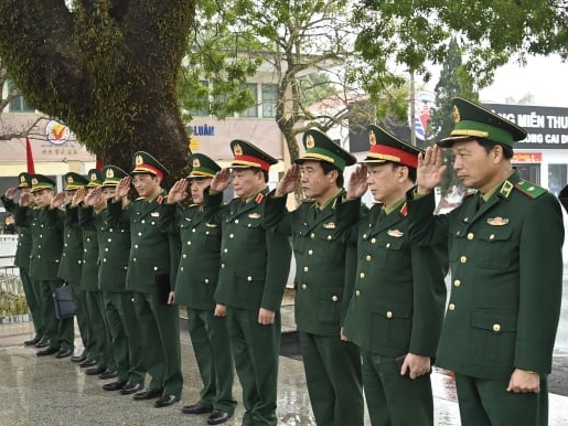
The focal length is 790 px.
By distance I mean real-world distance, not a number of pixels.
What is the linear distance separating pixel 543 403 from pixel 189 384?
14.2 feet

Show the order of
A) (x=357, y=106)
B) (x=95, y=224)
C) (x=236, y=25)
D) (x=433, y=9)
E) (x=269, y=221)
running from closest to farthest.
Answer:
(x=269, y=221)
(x=95, y=224)
(x=433, y=9)
(x=236, y=25)
(x=357, y=106)

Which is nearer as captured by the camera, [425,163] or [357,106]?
[425,163]

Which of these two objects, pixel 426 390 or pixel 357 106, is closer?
pixel 426 390

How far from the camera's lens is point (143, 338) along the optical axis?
703cm

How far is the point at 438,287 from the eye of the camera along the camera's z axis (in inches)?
162

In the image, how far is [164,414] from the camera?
6.34 m

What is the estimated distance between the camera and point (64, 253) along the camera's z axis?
822 centimetres

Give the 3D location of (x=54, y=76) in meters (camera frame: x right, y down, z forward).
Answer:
(-2.56, -1.53, 8.69)

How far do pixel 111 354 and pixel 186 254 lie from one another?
2043mm

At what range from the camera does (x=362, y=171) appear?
4580 millimetres

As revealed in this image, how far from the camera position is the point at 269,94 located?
33.0 metres

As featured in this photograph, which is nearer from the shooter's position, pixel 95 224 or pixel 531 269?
pixel 531 269

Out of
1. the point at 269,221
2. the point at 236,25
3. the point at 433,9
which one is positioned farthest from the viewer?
the point at 236,25

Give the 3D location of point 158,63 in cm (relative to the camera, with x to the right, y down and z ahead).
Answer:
(-143, -169, 892)

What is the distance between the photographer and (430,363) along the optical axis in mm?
4142

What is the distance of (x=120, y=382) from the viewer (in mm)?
7201

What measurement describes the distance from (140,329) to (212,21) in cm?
1045

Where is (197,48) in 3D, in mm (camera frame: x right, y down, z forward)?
(-1722, -3259, 15758)

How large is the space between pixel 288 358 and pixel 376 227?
4.68 meters

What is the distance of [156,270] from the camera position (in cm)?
683

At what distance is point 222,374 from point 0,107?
55.3ft

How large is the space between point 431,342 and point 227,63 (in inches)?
565
